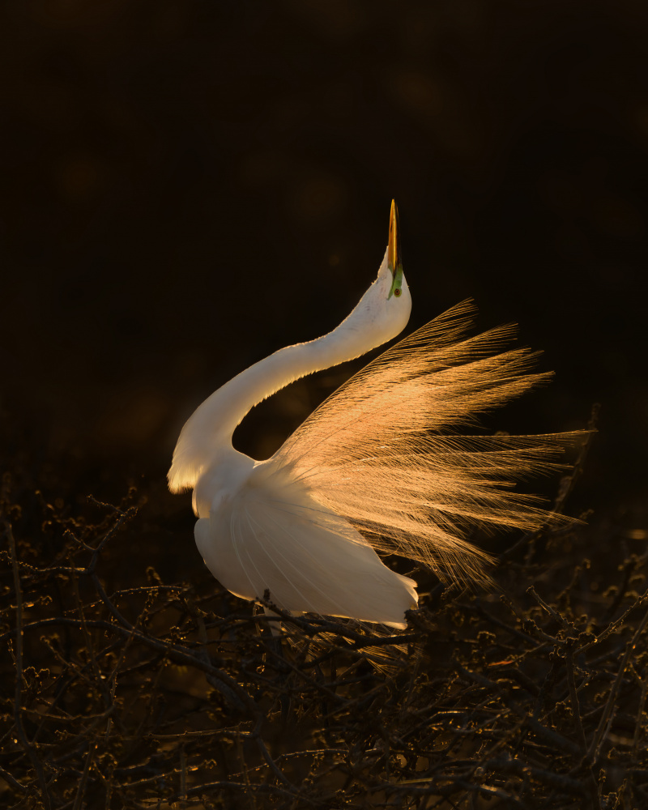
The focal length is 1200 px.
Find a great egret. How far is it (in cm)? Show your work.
Pixel: (363, 463)
Opposite edges: (207, 564), (531, 353)
Size in pixels = √((531 − 207)² + (564 − 353)²) = 387 px
Physical size ≈ 55.0 cm
Distance = focal length × physical size ÷ size in pixels = 1200 × 55.0 ÷ 387 = 170.5 cm
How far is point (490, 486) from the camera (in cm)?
167.7
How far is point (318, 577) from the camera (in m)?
1.693
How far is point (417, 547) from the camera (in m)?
1.666
